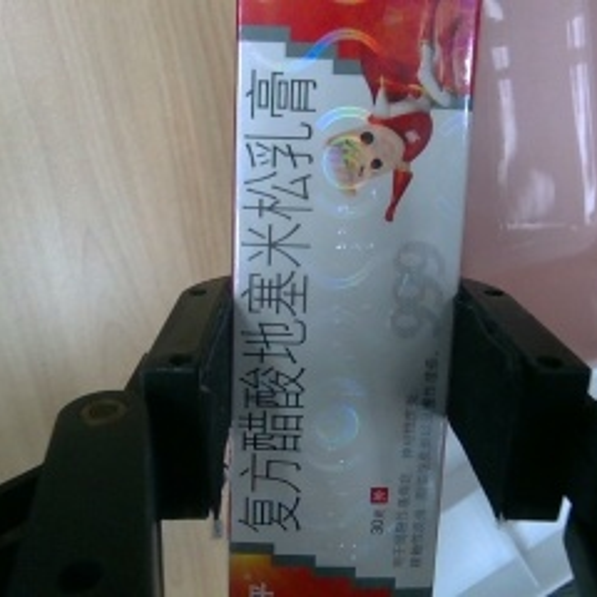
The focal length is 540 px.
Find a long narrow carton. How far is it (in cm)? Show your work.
Position in the image: (354, 68)
Opposite edges: (233, 296), (447, 300)
Apparent size = √((447 - 233)² + (300 - 296)²) = 214 px
Actual size ≈ 3.7 cm
Distance = focal length · actual size / apparent size = 540 · 3.7 / 214 = 9.3 cm
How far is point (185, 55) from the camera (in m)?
0.256
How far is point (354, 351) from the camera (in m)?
0.095
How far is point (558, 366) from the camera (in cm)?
7.3
